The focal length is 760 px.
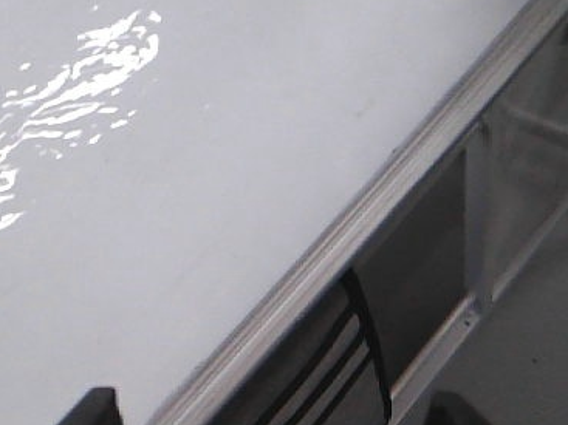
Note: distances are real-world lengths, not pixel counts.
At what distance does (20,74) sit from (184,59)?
0.205ft

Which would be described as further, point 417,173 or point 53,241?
point 417,173

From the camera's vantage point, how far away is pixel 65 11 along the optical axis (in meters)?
0.277

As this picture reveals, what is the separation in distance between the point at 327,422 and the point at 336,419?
14mm

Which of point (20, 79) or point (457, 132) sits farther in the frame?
point (457, 132)

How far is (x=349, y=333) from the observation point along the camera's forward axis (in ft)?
1.597

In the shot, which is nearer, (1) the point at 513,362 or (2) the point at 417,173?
(2) the point at 417,173

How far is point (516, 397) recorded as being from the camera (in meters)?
1.120

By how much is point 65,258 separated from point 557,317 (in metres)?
1.030

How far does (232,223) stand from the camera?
31.4cm

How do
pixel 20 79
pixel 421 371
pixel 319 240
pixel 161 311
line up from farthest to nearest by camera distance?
pixel 421 371 > pixel 319 240 > pixel 161 311 > pixel 20 79

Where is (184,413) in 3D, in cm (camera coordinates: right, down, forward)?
(-4.0, 8.1, 30.5)

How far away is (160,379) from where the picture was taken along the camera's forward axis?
30.3 cm

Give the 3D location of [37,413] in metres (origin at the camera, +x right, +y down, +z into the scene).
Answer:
(-0.091, 0.074, 0.281)

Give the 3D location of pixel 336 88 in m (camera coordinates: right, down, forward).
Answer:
(0.023, -0.054, 0.333)

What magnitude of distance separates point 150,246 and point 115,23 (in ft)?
0.280

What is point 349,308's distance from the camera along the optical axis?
0.471 m

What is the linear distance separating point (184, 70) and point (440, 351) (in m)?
0.489

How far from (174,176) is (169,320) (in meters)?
0.057

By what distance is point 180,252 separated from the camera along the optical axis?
0.304 m

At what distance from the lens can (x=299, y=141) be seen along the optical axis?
327mm

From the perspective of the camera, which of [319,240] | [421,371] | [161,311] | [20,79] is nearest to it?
[20,79]

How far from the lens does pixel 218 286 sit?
0.313m
